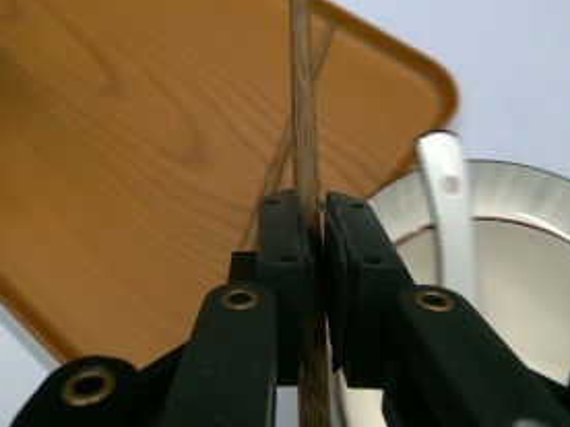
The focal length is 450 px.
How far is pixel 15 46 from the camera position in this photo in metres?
0.279

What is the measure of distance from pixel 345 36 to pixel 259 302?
27.0cm

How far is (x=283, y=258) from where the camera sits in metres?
0.082

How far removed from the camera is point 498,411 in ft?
0.167

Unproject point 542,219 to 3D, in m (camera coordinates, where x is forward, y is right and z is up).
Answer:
(0.234, 0.132, -0.003)

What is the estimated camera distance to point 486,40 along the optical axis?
0.315m

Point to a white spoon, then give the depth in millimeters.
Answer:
(447,213), 156 millimeters

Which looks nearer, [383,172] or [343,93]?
[383,172]

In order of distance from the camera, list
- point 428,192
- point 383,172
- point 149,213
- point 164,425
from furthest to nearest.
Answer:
point 383,172
point 149,213
point 428,192
point 164,425

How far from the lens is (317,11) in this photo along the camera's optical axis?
0.306 metres

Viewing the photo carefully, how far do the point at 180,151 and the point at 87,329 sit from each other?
4.17 inches

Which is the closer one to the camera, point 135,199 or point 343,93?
point 135,199

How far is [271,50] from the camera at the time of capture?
29.2 centimetres

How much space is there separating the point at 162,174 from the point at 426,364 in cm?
20.8

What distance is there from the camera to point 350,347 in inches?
3.16

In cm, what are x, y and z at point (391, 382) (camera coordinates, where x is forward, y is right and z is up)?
(7.8, 1.8, -2.9)

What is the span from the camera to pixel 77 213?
23.1 centimetres

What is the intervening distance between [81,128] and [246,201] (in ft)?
0.350

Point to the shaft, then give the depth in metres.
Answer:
(306,120), 0.120 metres
